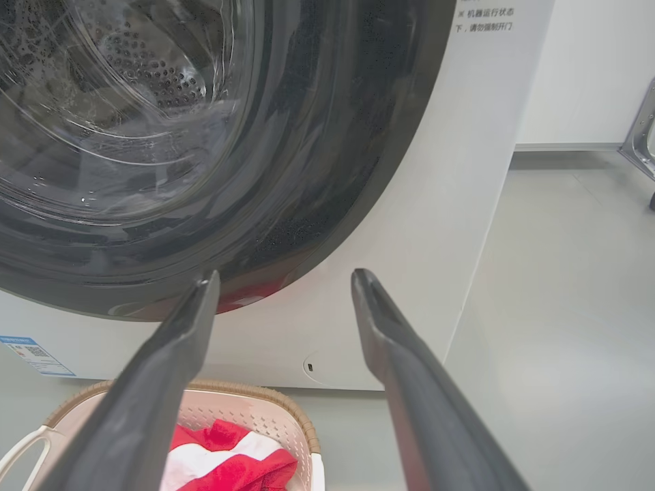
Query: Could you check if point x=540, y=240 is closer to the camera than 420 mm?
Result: No
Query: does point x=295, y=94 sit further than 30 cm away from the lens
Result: No
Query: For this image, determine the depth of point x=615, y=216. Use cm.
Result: 74.8 cm
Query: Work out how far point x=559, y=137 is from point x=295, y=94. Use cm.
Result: 82.3 cm
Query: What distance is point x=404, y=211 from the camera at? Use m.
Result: 0.260 m
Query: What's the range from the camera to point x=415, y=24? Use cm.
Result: 17.4 cm
